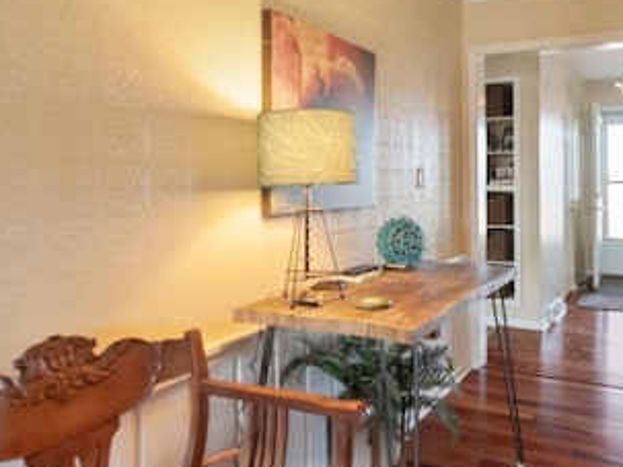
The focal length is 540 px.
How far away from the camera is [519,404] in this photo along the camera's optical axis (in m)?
2.90

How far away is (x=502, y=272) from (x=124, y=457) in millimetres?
1368

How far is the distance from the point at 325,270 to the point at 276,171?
651mm

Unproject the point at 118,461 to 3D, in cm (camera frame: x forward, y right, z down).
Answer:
(143, -43, 54)

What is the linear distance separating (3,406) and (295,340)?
42.0 inches

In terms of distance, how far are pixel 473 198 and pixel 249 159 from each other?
1947 mm

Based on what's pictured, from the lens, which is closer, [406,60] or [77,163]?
[77,163]

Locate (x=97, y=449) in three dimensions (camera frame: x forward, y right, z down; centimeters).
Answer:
(121, -40, 43)

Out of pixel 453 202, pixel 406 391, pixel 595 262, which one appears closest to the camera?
pixel 406 391

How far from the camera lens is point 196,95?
165 cm

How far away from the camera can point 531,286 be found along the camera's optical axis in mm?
4326

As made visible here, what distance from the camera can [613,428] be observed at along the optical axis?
250 centimetres

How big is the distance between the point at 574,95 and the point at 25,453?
19.3ft

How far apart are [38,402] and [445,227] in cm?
247

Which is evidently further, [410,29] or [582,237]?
[582,237]

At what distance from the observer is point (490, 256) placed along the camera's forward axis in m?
4.64

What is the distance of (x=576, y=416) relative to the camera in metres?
2.67

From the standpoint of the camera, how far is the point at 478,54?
10.8 feet

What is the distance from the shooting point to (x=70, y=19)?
135cm

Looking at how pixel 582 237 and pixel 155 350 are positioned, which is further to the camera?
pixel 582 237

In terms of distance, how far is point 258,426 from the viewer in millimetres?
1392

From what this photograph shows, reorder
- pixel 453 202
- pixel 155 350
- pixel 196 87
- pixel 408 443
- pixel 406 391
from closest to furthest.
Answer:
pixel 155 350 → pixel 196 87 → pixel 406 391 → pixel 408 443 → pixel 453 202

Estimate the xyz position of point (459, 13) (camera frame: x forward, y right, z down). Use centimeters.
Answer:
(328, 96, -141)
